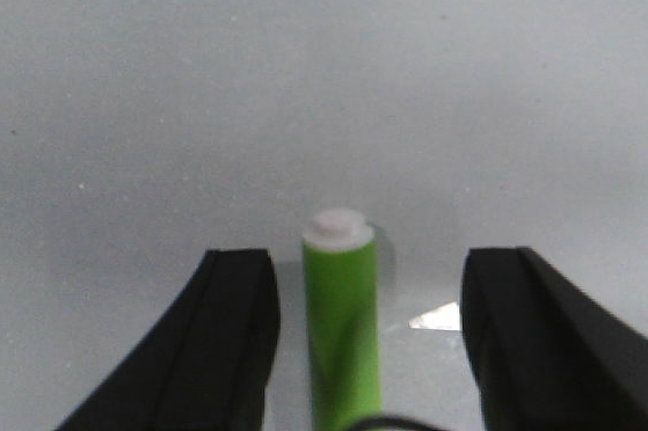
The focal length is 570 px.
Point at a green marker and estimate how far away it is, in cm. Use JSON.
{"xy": [340, 248], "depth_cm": 11.8}
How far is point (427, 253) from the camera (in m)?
0.133
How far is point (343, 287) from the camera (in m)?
0.120
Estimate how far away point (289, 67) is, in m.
0.127
